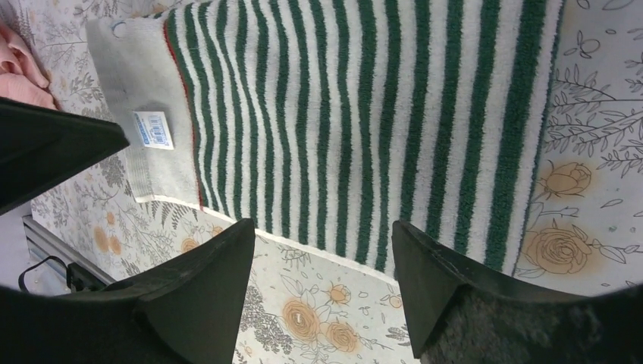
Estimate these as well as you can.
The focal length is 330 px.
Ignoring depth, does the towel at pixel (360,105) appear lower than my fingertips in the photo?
No.

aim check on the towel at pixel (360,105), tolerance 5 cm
Yes.

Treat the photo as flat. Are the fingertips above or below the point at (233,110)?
Below.

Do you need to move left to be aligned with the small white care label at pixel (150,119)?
Yes.

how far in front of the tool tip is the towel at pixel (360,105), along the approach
8.3 cm.

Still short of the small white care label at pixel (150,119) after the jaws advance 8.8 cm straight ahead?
Yes.

